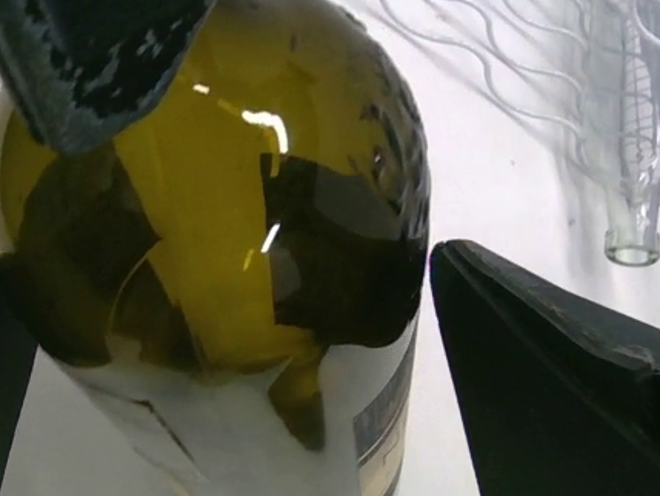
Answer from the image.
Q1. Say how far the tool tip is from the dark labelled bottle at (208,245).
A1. That's about 6.2 centimetres.

